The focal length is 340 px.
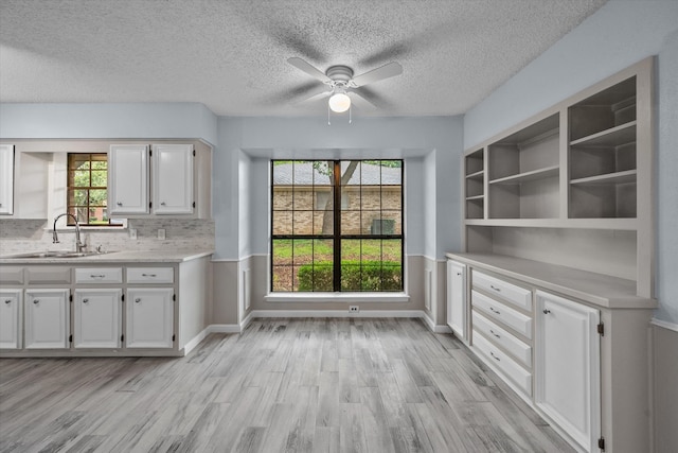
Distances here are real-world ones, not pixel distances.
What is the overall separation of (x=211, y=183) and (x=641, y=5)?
382 cm

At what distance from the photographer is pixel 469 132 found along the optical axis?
153 inches

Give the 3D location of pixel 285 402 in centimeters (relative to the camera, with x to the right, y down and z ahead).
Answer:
(-38, 126, 246)

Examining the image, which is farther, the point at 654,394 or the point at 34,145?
the point at 34,145

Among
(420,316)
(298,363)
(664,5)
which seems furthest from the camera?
(420,316)

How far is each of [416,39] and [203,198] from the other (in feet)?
8.97

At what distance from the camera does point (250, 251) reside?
459 centimetres

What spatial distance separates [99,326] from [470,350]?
11.7ft

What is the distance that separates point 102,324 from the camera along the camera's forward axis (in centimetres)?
321

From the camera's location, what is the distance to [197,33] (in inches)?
89.4

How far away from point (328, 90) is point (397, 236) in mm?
2340

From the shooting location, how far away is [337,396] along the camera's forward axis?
2545mm

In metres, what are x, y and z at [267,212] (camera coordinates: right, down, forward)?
(-0.97, -0.19, 4.67)

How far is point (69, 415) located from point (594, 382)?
3180 millimetres

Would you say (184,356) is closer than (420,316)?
Yes

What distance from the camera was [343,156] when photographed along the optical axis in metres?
4.46

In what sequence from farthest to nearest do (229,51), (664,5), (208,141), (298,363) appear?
(208,141)
(298,363)
(229,51)
(664,5)

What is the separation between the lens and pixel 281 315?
4582mm

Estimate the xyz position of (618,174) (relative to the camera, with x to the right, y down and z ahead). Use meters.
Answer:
(1.48, -0.28, 1.82)

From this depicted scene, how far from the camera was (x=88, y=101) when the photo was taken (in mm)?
3541

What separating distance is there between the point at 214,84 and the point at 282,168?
177 cm

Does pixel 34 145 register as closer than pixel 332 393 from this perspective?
No

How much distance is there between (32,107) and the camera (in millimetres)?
3604
